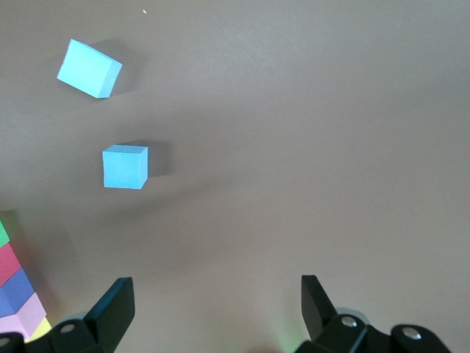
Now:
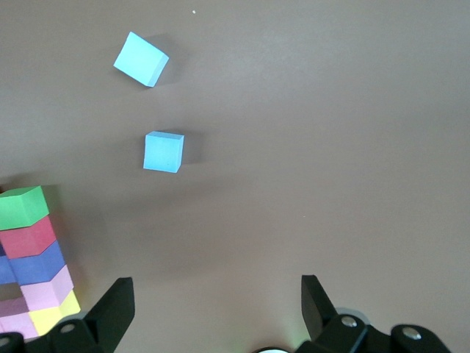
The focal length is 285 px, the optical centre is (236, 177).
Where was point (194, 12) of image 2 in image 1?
[144, 11]
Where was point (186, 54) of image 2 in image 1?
[141, 58]
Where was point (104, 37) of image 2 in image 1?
[46, 45]
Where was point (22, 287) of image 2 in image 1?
out of view
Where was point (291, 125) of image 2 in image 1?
[262, 127]
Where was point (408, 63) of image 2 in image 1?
[382, 52]
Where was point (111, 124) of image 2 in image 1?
[67, 141]
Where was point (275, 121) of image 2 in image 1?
[244, 124]
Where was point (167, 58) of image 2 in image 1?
[120, 65]
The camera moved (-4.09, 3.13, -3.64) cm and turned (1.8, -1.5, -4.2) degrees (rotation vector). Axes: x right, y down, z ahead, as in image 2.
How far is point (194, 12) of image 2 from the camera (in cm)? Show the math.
Same point in image 1: (144, 11)
Lens distortion: small
With the camera's turn undone = (144, 11) rotated by (-1.8, 1.5, 4.2) degrees = (165, 18)
Disparity in x = 165 - 194 = -29 px
Pixels from centre = 165 - 236 = -71 px
Depth = (focal length × move right - pixels from centre × move ahead) / disparity = (285 × (-4.09) - (-71) × (-3.64)) / (-29) = (-1165.65 - 258.44) / (-29) = -1424.09 / (-29) = 49.1 cm
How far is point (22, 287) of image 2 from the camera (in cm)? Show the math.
Same point in image 1: out of view, so can't triangulate
Estimated depth ≈ 55.7 cm
